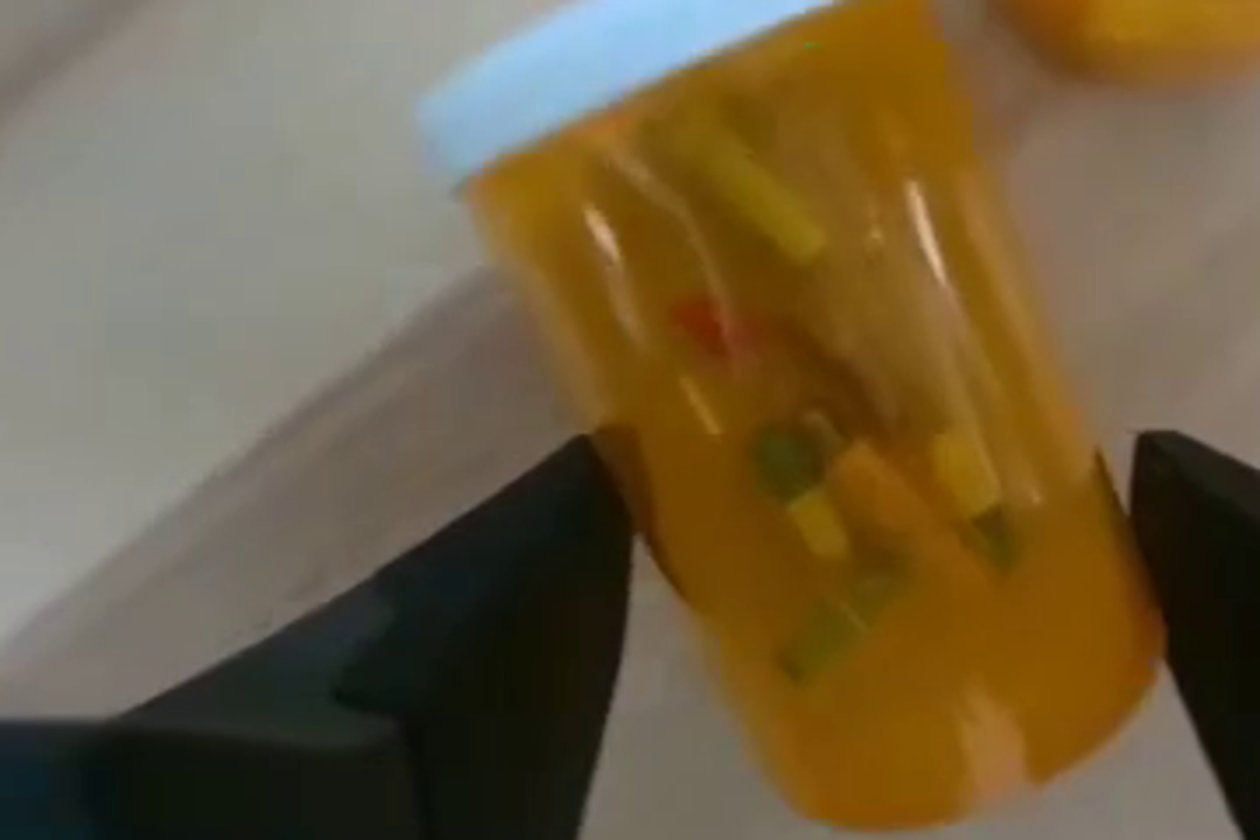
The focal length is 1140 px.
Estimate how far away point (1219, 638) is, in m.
0.088
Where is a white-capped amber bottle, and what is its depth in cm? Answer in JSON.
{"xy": [701, 145], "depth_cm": 8.1}
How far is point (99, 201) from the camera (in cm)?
11.6
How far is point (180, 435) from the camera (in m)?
0.118
